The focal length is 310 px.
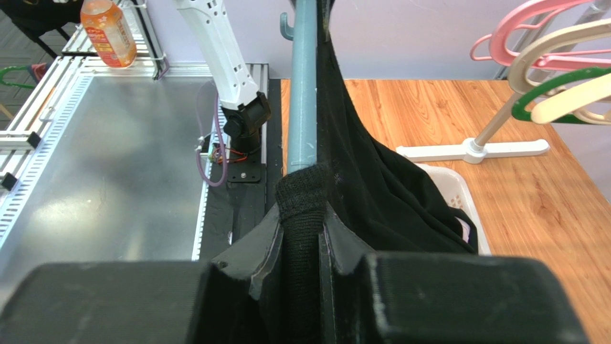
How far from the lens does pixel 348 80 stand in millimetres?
870

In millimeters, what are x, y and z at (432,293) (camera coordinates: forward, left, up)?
(32, -14, -13)

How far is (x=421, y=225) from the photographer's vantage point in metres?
0.348

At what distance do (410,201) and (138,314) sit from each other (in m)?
0.367

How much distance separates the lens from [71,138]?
2.291 ft

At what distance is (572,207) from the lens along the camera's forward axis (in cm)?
65.2

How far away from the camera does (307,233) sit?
0.371 feet

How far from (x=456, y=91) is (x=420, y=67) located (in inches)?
5.06

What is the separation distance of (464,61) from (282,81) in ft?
1.791

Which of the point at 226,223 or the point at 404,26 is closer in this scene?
the point at 226,223

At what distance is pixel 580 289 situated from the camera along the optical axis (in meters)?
0.550

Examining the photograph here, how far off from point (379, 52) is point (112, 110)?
72.3 cm

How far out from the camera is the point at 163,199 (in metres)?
0.617

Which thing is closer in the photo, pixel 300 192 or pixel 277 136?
pixel 300 192

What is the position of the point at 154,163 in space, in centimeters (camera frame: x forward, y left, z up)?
(67.0, 32.1, 1.7)

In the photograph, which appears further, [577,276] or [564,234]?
[564,234]

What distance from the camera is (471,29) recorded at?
83.1 cm
